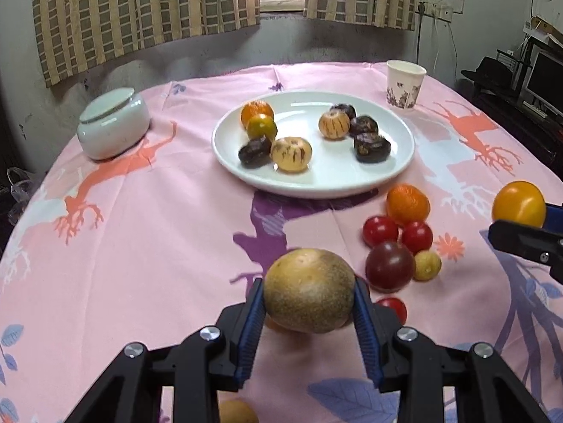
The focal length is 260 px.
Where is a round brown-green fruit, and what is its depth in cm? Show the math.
Location: (310, 290)
Edges: (263, 287), (354, 294)
Size in pixels = √((354 − 263)² + (294 − 287)²) = 91 px
Real size ≈ 3.8 cm
Depth = focal length × real size / size in pixels = 260 × 3.8 / 91 = 10.9 cm
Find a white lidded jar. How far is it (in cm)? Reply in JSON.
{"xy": [111, 123], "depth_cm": 29.7}
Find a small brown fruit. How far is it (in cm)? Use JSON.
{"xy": [238, 418], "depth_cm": 11.7}
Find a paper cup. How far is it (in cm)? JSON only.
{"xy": [405, 84], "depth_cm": 37.7}
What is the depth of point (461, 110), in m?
0.43
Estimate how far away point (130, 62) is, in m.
0.72
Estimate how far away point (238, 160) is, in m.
0.30
